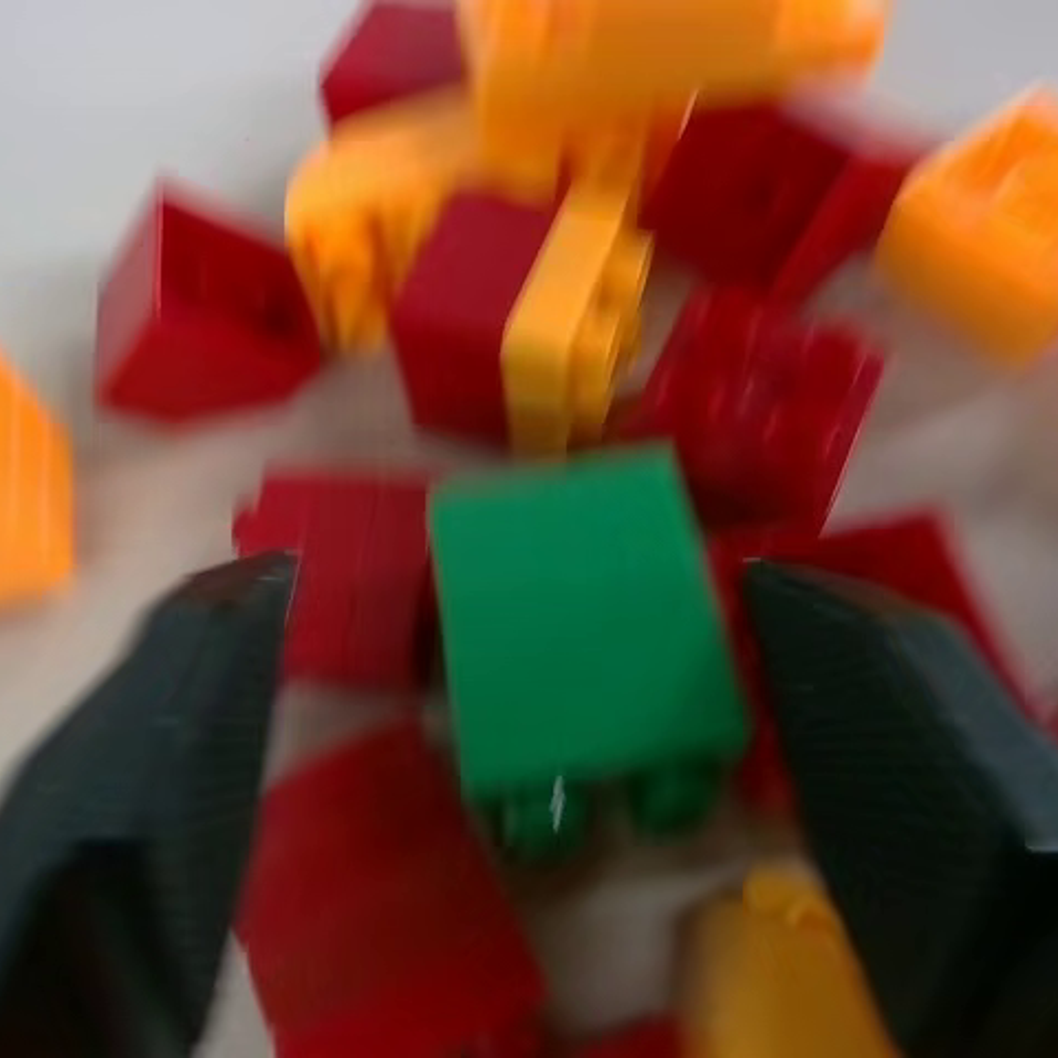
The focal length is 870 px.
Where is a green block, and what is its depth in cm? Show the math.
Position in the image: (589, 671)
Edge pixels: (448, 671), (723, 629)
Size in pixels = √((723 - 448)² + (671 - 629)²) = 278 px
Actual size ≈ 3.2 cm
Distance = focal length × actual size / size in pixels = 870 × 3.2 / 278 = 10.0 cm
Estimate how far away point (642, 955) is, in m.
0.11
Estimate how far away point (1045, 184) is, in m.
0.14
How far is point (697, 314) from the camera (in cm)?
13.6
